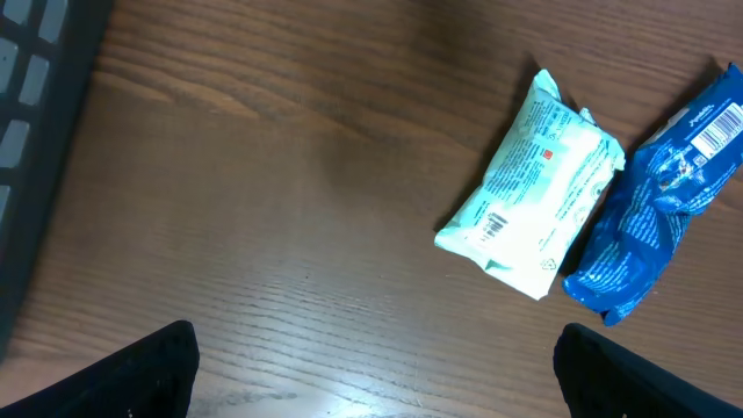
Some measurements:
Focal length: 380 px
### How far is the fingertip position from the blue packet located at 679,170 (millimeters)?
Roughly 256 mm.

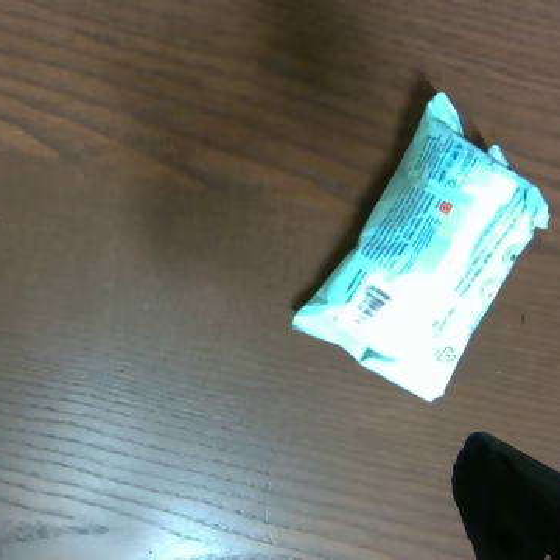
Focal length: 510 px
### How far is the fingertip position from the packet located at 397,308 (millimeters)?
Roughly 171 mm.

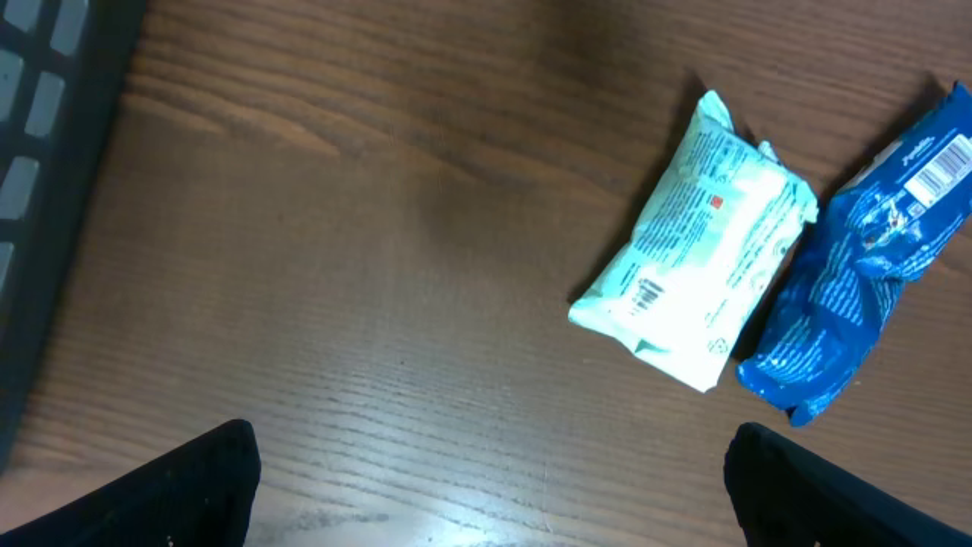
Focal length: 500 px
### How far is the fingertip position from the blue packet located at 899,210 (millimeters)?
Roughly 261 mm.

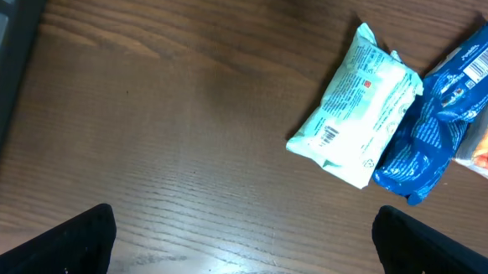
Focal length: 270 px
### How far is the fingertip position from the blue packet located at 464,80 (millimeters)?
Roughly 262 mm.

